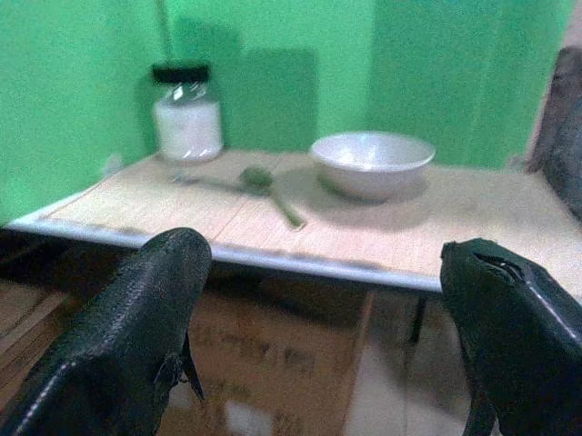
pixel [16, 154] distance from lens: 44.3 centimetres.
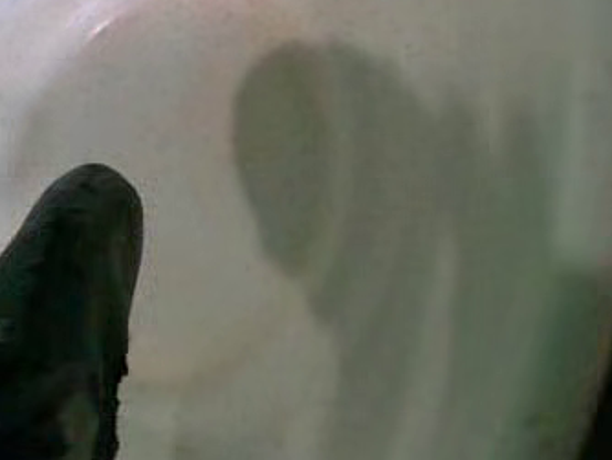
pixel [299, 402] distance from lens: 11.1 centimetres.
